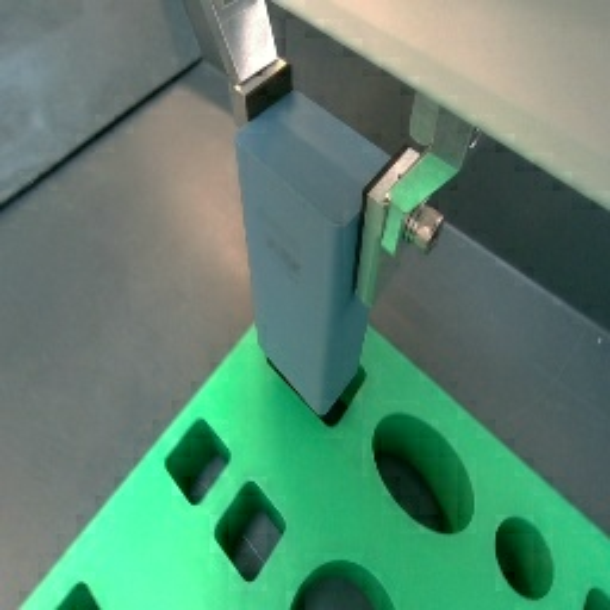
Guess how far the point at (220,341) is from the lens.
28.7 centimeters
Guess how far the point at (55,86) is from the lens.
37.2 centimeters
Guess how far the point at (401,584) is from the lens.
17.1 centimeters
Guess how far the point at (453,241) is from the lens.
32.9 centimeters
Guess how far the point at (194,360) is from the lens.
28.0 centimeters
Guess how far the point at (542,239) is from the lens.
28.7 centimeters
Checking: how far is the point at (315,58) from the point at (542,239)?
23.2 centimeters
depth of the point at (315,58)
35.4 centimeters
